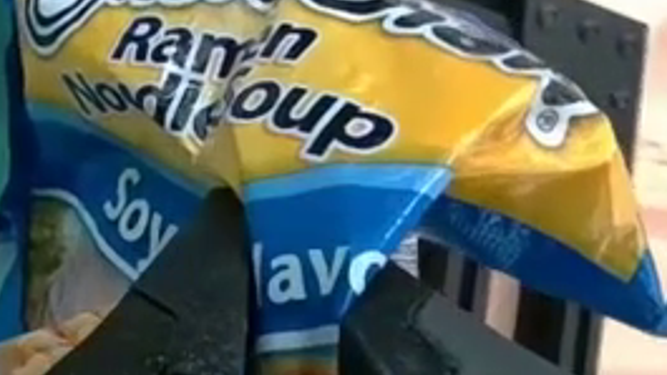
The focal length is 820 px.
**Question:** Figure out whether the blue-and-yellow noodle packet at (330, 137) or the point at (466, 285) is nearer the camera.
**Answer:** the blue-and-yellow noodle packet at (330, 137)

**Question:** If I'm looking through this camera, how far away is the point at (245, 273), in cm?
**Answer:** 8.1 centimetres

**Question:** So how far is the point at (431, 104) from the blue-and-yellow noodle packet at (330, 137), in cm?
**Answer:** 1.2 centimetres

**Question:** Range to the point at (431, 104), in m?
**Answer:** 0.091 metres

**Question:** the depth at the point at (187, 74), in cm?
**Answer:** 10.2 centimetres

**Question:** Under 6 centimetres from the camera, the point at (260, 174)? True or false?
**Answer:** false

